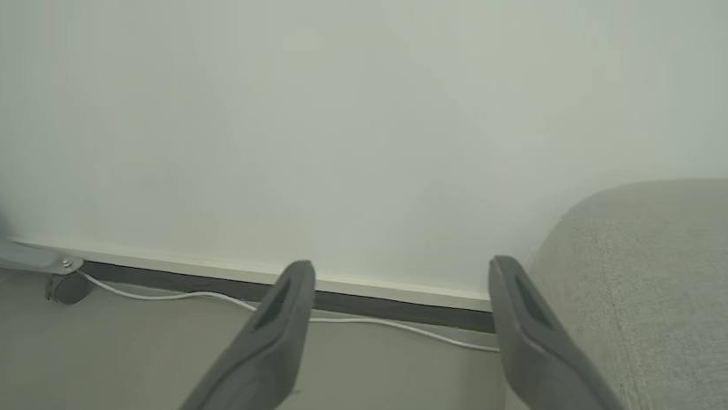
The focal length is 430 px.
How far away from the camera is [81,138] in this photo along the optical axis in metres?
0.678

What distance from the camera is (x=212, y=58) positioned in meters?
0.549

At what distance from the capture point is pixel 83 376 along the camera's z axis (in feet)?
2.112

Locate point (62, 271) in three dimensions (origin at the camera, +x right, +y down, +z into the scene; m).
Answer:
(-0.537, 0.119, 0.787)

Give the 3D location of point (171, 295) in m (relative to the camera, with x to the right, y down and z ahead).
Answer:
(-0.346, 0.162, 0.786)

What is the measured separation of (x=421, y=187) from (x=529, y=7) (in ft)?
0.781

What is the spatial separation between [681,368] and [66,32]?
730 mm

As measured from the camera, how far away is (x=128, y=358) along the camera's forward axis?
2.188 feet

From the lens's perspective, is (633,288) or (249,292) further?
(249,292)

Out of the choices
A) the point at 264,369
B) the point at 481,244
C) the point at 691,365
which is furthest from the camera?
the point at 481,244

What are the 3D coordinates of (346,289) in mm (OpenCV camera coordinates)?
(-30, 134, 682)

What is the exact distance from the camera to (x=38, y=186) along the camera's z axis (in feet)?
2.518

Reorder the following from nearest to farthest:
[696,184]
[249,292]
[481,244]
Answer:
[696,184] → [481,244] → [249,292]

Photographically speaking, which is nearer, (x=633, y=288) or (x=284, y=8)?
(x=633, y=288)

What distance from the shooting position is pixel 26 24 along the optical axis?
59.6 cm

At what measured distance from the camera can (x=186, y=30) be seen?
53.9 centimetres

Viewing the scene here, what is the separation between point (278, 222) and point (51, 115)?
370mm

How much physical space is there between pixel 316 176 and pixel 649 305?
45.0 centimetres

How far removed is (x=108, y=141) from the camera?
66.9cm

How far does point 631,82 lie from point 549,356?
45.5 cm

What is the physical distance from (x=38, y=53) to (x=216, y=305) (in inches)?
17.56

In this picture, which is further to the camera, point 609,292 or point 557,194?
point 557,194

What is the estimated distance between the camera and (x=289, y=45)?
1.682 feet
